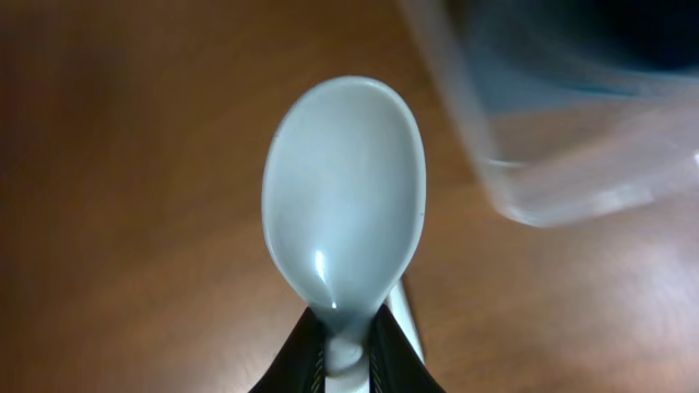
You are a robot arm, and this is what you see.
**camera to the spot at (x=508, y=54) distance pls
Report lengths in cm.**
around 29.4 centimetres

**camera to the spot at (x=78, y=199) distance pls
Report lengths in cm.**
around 37.0 centimetres

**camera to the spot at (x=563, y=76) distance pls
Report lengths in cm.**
around 29.0 centimetres

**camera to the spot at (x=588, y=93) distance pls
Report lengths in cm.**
around 28.9 centimetres

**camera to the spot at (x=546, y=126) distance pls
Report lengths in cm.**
around 29.7 centimetres

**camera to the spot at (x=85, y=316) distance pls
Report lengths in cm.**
around 38.7 centimetres

